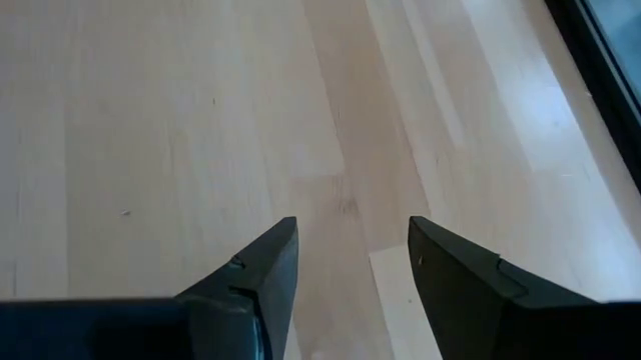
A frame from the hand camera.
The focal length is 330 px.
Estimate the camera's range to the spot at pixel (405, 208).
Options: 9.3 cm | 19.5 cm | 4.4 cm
19.5 cm
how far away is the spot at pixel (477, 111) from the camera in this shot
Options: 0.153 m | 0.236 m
0.236 m
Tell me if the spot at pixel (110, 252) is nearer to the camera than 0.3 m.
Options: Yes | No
Yes
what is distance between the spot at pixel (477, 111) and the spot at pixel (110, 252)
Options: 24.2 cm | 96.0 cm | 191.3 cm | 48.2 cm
24.2 cm
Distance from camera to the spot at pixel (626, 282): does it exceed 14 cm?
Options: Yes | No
Yes
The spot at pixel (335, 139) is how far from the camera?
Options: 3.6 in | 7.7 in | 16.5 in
7.7 in
